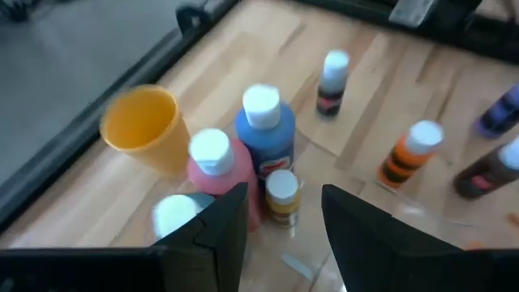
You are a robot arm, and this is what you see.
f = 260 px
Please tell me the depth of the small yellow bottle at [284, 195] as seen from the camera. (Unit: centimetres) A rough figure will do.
about 22 centimetres
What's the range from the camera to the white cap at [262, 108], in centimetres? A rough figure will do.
about 19 centimetres
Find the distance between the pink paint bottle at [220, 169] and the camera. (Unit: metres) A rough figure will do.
about 0.18 metres
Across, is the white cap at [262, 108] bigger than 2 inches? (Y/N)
N
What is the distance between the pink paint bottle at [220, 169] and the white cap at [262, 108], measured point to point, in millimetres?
about 51 millimetres
